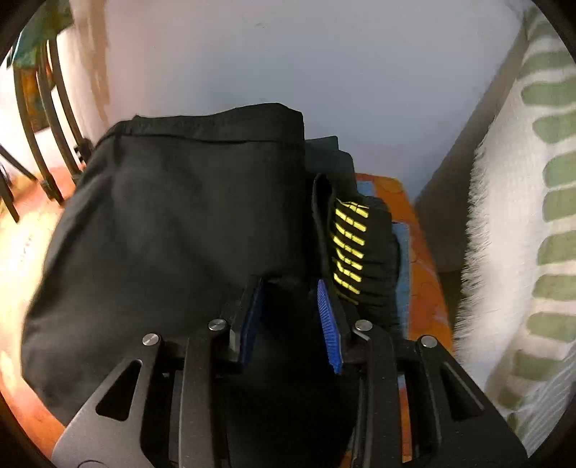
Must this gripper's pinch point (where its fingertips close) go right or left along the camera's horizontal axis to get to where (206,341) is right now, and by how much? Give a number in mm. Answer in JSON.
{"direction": "left", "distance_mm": 29}

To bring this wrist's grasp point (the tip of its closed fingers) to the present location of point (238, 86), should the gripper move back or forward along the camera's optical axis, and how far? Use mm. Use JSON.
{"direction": "forward", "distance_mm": 75}

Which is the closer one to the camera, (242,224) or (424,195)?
(242,224)

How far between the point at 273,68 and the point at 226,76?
0.051 meters

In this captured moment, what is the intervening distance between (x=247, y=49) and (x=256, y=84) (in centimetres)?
4.3

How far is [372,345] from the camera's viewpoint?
6.3 cm

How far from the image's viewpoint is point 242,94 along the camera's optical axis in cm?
21.3

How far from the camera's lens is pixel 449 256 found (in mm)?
274

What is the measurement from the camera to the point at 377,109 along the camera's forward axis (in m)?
0.229

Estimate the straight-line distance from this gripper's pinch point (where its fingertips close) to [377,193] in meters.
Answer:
0.224

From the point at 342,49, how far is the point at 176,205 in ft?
0.704

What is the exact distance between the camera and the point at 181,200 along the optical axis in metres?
0.128

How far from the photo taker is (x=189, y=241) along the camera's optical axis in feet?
0.401

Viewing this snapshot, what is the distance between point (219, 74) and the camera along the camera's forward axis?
0.188 metres

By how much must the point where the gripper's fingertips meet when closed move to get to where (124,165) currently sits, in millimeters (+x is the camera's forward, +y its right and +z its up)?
(12, -138, 88)

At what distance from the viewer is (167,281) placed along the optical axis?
0.113 meters

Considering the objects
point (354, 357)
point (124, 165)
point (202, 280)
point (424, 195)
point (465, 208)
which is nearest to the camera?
point (354, 357)

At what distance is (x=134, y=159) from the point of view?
140 mm

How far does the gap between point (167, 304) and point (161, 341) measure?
5.1 centimetres

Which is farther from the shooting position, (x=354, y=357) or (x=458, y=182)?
(x=458, y=182)

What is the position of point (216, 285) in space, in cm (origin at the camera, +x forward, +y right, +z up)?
(11.5, -4.0, -3.2)

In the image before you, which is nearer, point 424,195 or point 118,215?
point 118,215

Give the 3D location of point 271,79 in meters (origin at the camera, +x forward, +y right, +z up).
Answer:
(0.199, -0.019, 0.159)

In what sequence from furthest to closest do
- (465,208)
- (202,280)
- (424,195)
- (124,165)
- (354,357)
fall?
(424,195)
(465,208)
(124,165)
(202,280)
(354,357)

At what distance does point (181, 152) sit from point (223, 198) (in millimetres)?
55

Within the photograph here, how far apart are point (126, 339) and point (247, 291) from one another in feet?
0.284

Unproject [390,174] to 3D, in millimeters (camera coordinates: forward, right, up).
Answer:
(323, 161, 85)
